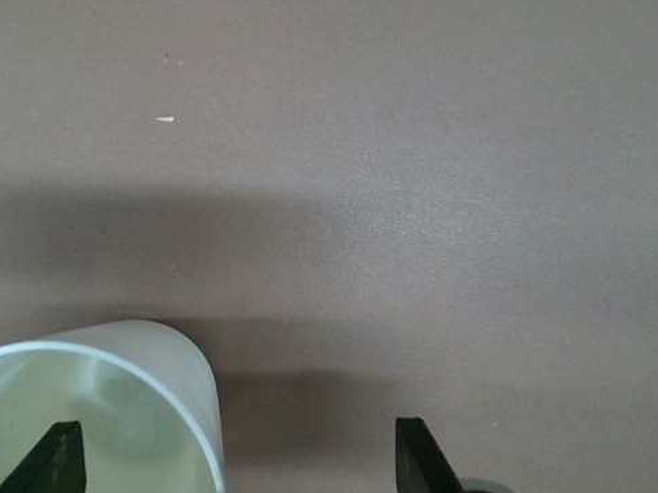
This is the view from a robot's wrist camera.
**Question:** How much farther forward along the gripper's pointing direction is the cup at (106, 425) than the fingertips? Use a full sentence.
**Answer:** Along the gripper's pointing direction, the cup at (106, 425) lies ahead of the fingertips by 2.7 cm.

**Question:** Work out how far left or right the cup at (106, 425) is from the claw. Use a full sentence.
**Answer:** For the fingers to line up with the cup at (106, 425), the hand should shift 5.0 cm to the left.

